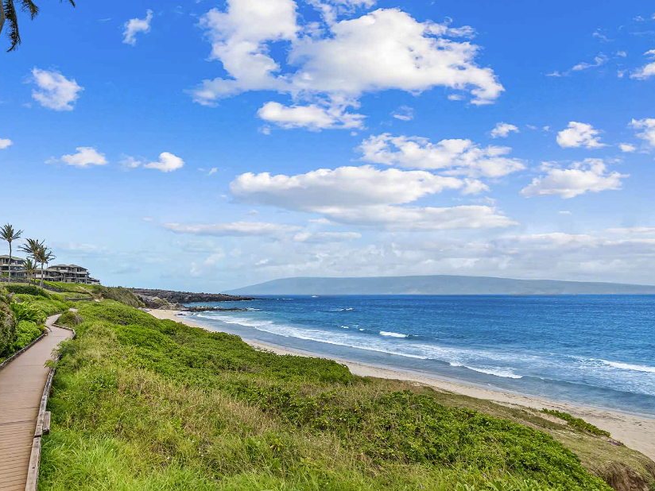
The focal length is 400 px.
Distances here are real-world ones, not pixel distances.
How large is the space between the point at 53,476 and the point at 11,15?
19.9 metres

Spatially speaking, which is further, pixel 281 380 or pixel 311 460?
pixel 281 380

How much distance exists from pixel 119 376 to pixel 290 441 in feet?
19.0

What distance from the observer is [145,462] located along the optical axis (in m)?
6.93

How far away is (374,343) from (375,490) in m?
38.0

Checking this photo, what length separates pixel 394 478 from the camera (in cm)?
696

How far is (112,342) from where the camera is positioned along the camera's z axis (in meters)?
16.7

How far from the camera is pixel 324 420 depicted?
9813 millimetres

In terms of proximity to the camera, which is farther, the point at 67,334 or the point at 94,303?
the point at 94,303

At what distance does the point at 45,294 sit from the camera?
41.2 metres

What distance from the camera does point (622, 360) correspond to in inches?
1417

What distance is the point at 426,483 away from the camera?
6.61 metres

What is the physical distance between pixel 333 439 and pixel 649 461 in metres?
9.65

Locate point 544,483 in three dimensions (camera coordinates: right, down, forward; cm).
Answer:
(374, 411, 700)

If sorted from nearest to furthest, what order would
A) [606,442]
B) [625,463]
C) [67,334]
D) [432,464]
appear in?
1. [432,464]
2. [625,463]
3. [606,442]
4. [67,334]

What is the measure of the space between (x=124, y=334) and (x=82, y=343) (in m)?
4.32

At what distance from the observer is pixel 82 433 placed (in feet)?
26.1

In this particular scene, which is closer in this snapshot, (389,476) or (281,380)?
(389,476)

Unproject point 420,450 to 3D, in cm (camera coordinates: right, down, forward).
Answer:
(194, 428, 838)

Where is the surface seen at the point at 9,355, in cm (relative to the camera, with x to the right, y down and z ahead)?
(-1181, 409, 1431)

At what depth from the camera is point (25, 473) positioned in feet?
20.3

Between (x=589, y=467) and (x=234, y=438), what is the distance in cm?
834

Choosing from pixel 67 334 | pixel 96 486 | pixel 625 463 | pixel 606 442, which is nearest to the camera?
pixel 96 486
